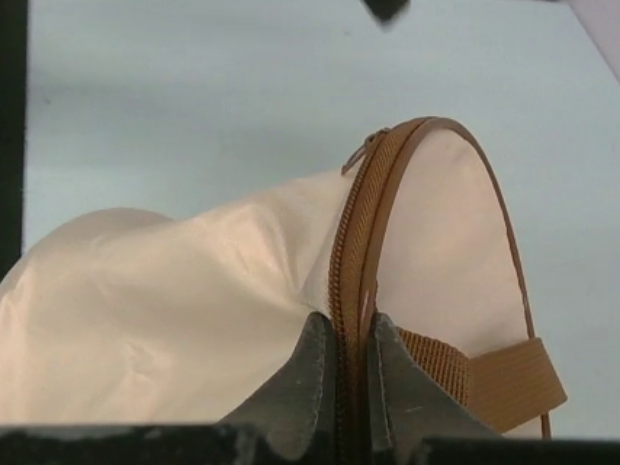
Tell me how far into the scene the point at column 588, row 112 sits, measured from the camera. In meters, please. About 0.684 meters.
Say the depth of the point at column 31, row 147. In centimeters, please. About 49.7 centimeters.
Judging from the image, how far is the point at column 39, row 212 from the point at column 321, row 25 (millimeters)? About 377 millimeters.
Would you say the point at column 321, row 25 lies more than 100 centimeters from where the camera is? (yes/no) No.
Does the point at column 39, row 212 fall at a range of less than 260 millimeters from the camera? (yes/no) No.
